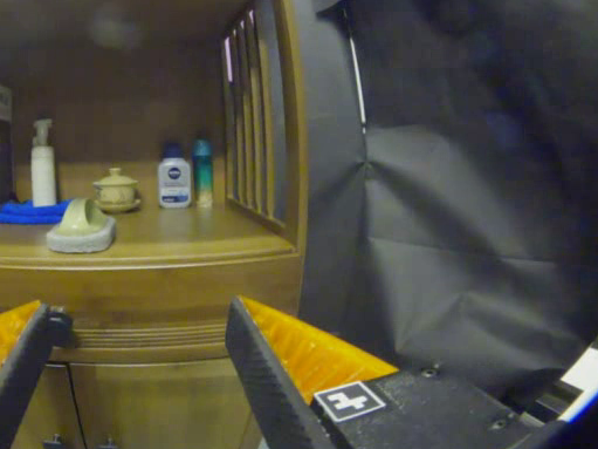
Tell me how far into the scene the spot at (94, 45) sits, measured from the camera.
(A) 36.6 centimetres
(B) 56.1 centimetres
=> (B)
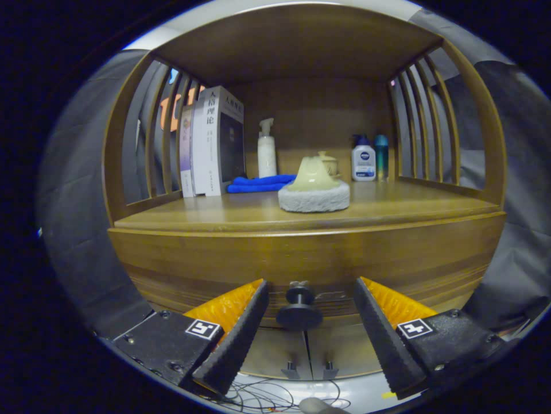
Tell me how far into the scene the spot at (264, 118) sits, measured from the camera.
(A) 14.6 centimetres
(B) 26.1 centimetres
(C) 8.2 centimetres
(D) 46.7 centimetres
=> (D)
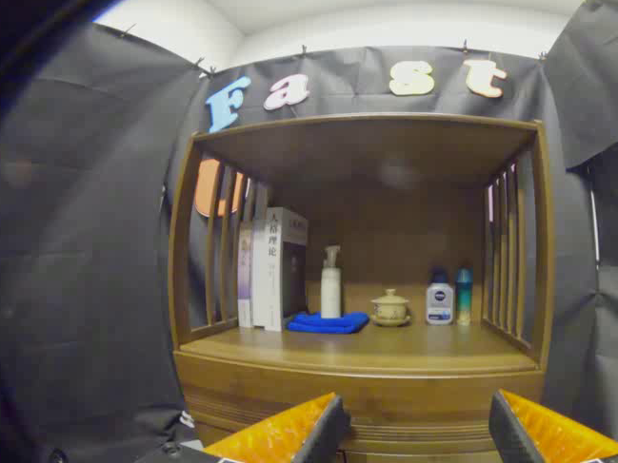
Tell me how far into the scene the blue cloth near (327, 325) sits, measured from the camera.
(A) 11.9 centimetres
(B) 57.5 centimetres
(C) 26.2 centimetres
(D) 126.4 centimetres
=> (B)
